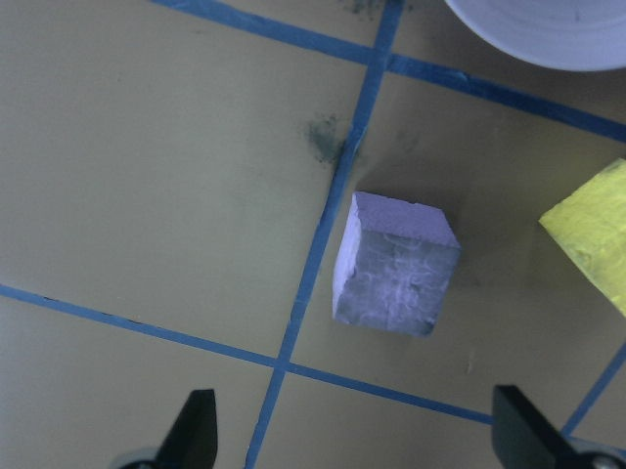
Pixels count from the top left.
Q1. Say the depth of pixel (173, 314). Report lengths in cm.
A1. Around 34.5 centimetres.

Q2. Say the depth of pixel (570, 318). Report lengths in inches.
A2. Its depth is about 12.6 inches.

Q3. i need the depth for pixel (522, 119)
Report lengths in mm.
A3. Close to 265 millimetres.

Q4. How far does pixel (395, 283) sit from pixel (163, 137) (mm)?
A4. About 170 millimetres apart.

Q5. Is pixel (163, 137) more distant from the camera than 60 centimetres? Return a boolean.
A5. false

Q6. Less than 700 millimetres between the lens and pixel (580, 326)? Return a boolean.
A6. true

